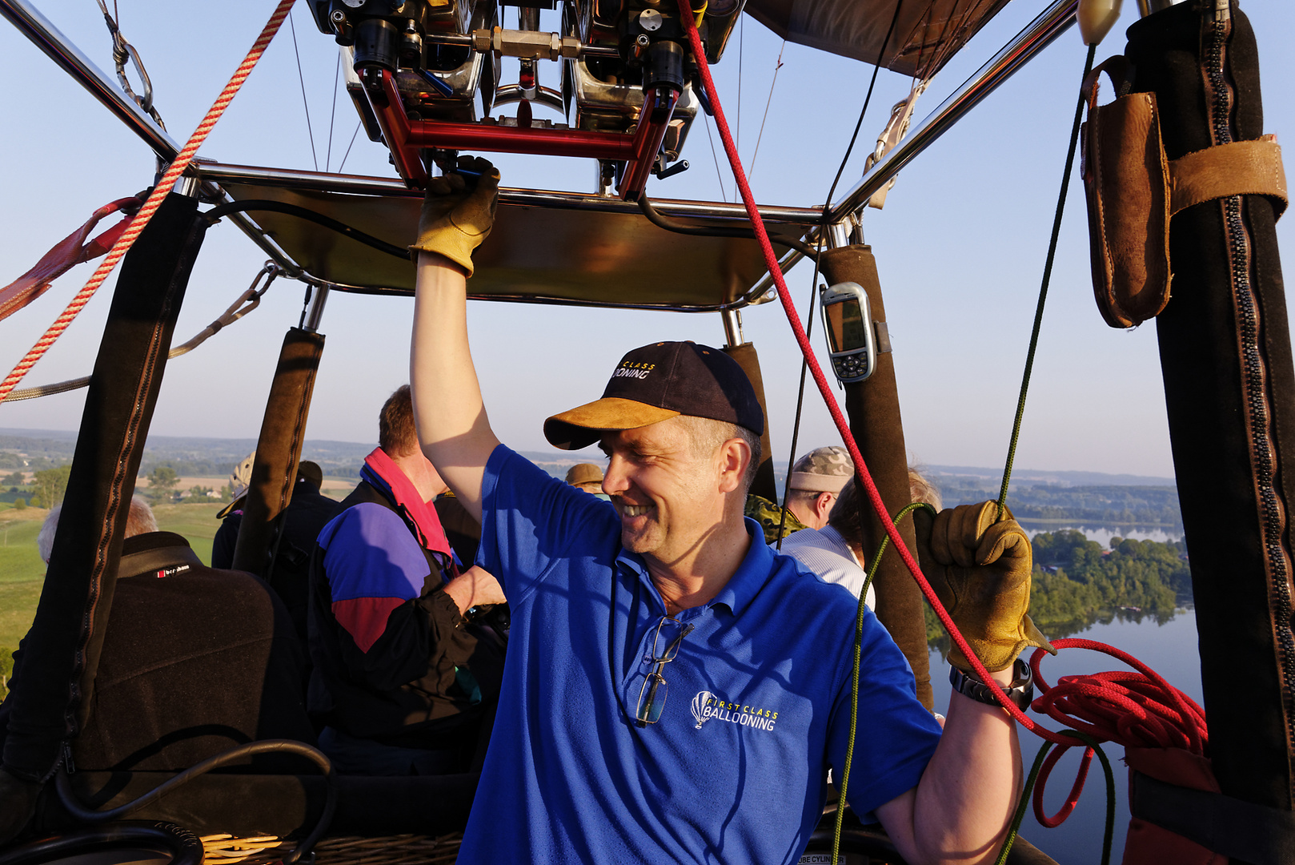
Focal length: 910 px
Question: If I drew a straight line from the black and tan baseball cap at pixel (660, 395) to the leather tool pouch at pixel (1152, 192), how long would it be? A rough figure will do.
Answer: roughly 0.6 m

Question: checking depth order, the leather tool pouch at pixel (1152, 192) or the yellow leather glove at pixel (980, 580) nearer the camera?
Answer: the leather tool pouch

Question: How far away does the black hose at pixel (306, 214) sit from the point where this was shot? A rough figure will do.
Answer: roughly 1.5 m

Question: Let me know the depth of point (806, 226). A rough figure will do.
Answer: roughly 1.9 m

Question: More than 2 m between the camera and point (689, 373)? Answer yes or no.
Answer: no

